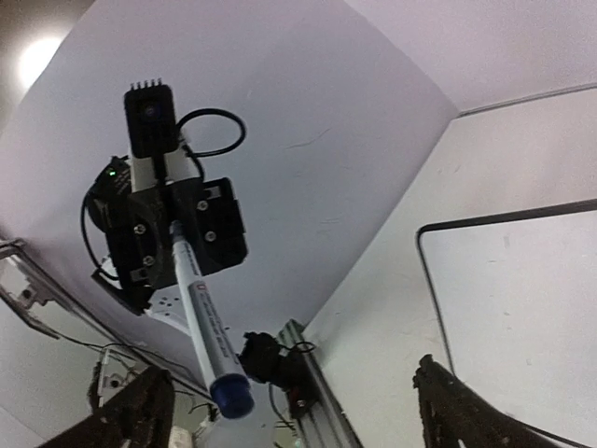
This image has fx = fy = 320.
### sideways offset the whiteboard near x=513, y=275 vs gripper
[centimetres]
16.2 cm right

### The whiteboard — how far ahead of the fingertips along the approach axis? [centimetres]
Approximately 9.8 cm

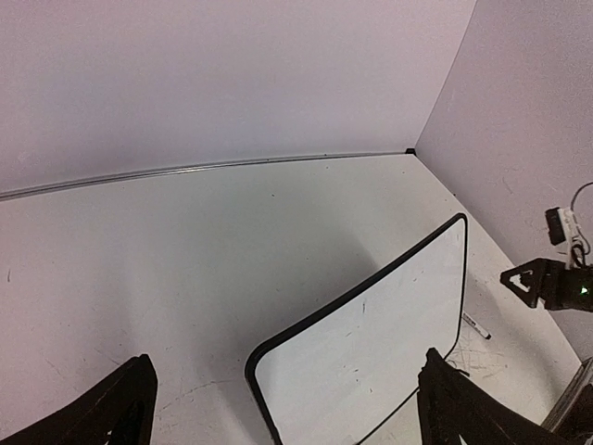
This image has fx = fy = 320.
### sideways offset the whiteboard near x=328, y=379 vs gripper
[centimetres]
3.1 cm right

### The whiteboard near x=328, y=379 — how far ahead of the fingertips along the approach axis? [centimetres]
Approximately 8.9 cm

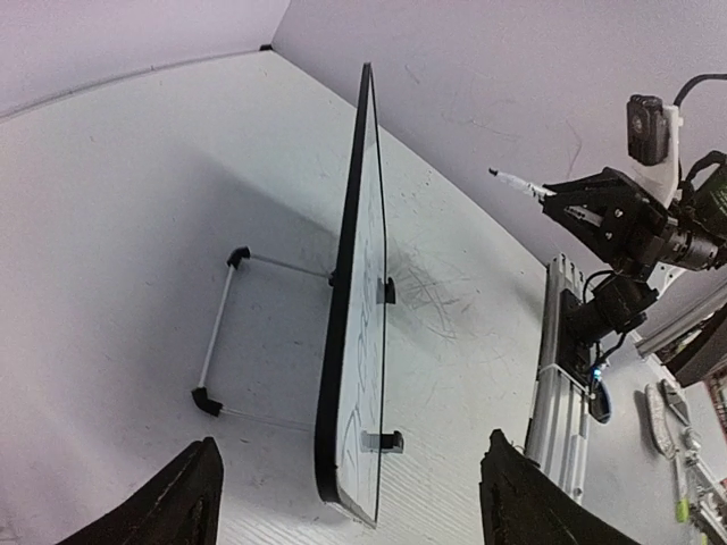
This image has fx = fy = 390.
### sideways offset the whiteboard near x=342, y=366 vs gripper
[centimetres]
0.4 cm left

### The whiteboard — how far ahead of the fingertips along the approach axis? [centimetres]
Approximately 2.4 cm

